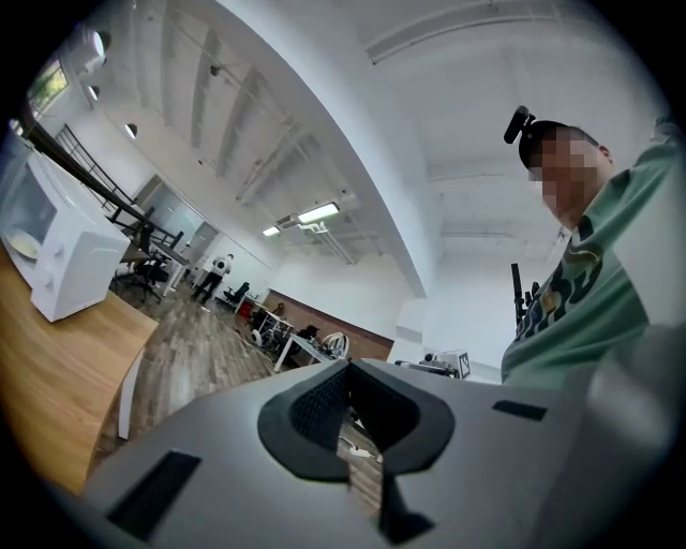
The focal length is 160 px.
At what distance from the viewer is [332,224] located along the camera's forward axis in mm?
3585

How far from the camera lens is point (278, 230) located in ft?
14.304

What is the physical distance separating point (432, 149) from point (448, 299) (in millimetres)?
2070

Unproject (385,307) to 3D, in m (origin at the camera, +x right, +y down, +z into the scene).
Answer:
(0.736, 0.518, 2.946)

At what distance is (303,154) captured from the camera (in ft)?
7.058

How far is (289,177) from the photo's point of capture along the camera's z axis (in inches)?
120.44

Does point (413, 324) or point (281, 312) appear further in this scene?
point (281, 312)

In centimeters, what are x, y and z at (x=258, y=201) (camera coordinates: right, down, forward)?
(-271.2, -245.3, 442.8)

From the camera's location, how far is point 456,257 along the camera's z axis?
246.3 cm

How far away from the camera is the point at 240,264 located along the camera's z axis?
530.7 centimetres

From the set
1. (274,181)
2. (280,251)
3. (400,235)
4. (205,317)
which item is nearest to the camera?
(400,235)

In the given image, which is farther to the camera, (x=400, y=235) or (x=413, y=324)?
(x=413, y=324)

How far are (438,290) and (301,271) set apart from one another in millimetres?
4103

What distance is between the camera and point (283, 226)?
386.5 cm

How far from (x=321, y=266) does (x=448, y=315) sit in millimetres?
3585

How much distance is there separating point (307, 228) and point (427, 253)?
102.57 inches

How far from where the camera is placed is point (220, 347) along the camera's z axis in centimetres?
212.0
